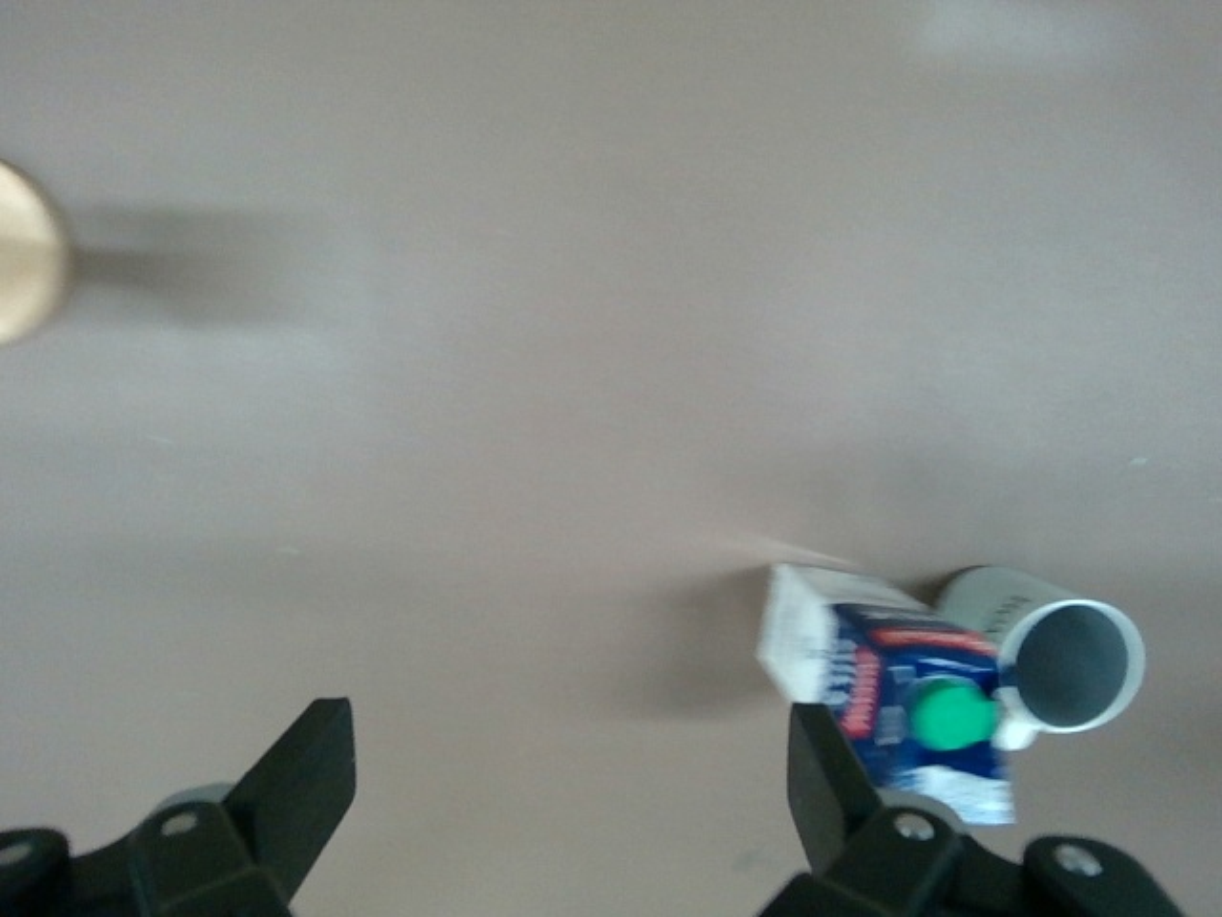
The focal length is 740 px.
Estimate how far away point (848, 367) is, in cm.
51.0
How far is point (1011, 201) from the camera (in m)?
0.50
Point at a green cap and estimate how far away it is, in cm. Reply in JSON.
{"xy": [951, 715], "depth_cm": 33.4}
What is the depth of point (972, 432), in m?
0.52
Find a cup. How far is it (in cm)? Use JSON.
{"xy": [1072, 654], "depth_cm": 48.1}
